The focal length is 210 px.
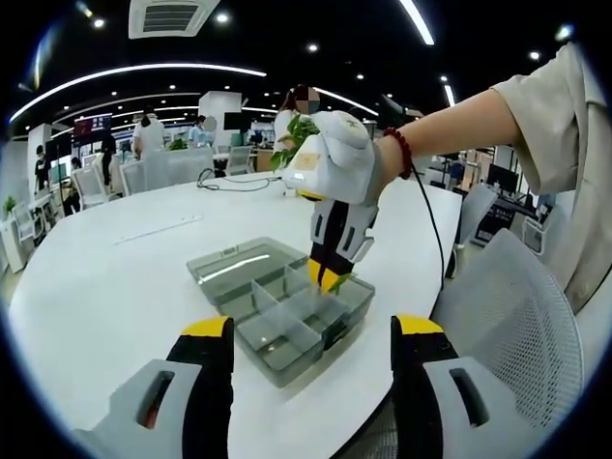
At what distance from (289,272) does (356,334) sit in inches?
4.77

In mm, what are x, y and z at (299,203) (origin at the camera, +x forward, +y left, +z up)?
(713, 24, 92)

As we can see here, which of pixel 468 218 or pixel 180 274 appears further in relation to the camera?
pixel 468 218

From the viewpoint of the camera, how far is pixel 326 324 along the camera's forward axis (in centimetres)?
24.2

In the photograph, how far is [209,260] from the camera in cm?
30.6

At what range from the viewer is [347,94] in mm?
4802

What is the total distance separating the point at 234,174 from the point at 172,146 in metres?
1.162

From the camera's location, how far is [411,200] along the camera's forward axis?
3.019 ft

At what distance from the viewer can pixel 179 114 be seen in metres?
4.848

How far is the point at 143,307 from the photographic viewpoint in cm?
21.6

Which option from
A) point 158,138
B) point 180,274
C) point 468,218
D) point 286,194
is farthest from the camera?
point 158,138

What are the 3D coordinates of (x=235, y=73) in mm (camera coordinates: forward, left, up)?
(3830, 1819, 3942)

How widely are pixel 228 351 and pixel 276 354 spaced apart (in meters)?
0.141

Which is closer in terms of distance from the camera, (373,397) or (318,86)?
(373,397)

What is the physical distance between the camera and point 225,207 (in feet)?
2.089

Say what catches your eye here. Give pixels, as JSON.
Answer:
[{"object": "mesh chair", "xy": [518, 327]}, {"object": "clear plastic box", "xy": [285, 322]}]

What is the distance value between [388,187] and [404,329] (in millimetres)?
1198

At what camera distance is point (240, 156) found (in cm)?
290.7
